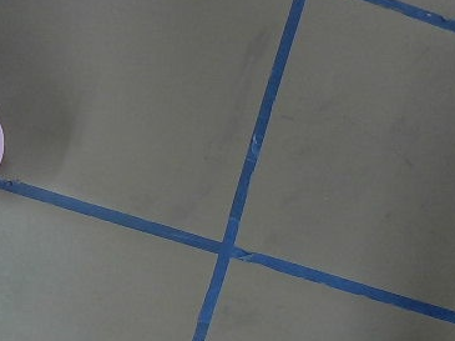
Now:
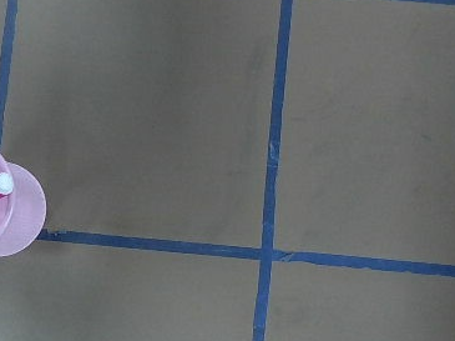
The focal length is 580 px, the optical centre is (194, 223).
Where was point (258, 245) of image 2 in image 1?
[220, 238]
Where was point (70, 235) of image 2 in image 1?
[23, 187]
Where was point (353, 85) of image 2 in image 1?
[350, 95]
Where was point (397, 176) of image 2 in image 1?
[373, 197]
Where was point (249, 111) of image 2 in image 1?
[240, 98]
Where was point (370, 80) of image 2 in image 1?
[368, 93]
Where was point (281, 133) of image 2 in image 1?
[267, 127]
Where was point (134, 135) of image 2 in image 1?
[113, 96]
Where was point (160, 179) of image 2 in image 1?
[132, 148]
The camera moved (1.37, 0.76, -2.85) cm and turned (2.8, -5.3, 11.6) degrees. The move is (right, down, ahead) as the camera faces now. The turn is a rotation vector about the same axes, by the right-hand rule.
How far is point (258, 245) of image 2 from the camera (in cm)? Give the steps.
In image 1: (220, 238)
Lens distortion: small
Without the rotation = (220, 238) rotated by (-2.8, 5.3, -11.6) degrees = (279, 255)
Disparity in x = 279 - 258 = 21 px
Pixels from centre = 279 - 194 = 85 px
Depth = (focal length × move right - pixels from centre × move ahead) / disparity = (580 × 1.37 - 85 × (-2.85)) / 21 = (794.6 - (-242.25)) / 21 = 1036.85 / 21 = 49.4 cm
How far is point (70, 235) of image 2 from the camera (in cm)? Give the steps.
In image 1: (23, 187)
Lens distortion: small
Without the rotation = (23, 187) rotated by (-2.8, 5.3, -11.6) degrees = (79, 245)
Disparity in y = 245 - 235 = 10 px
Pixels from centre = 245 - 223 = 22 px
Depth = (focal length × move down - pixels from centre × move ahead) / disparity = (580 × 0.76 - 22 × (-2.85)) / 10 = (440.8 - (-62.7)) / 10 = 503.5 / 10 = 50.4 cm
